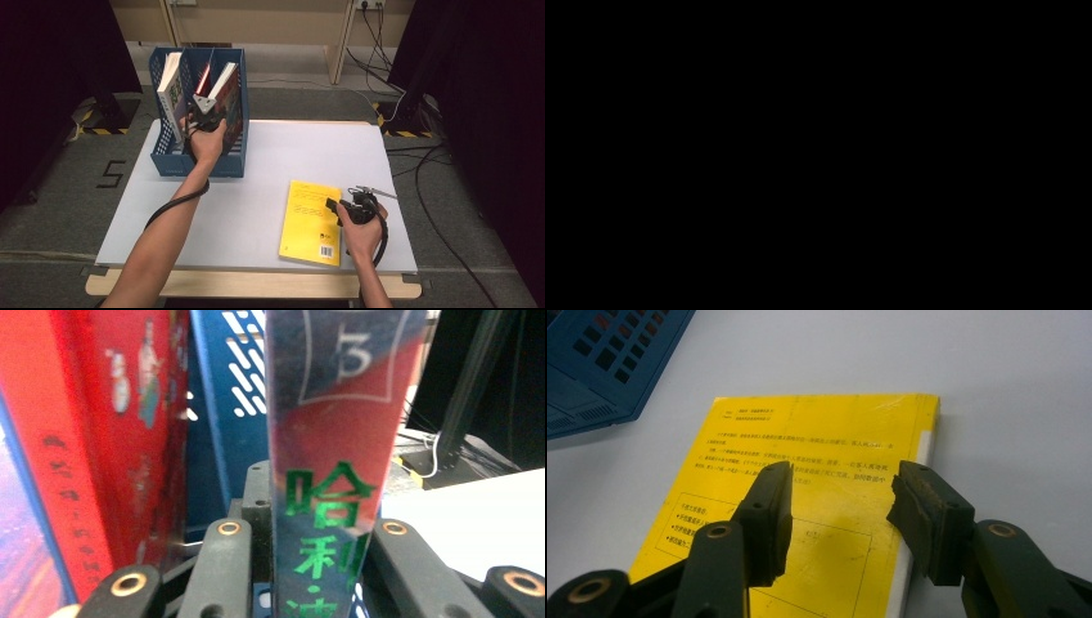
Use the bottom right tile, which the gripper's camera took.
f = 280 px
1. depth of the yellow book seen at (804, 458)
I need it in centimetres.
14.1
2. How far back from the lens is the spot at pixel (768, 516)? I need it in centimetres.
7.0
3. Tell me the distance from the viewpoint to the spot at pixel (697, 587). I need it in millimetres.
51
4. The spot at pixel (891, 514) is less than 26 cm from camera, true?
Yes.
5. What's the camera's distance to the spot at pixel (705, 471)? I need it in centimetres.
16.5
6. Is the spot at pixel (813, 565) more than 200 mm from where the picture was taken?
No.
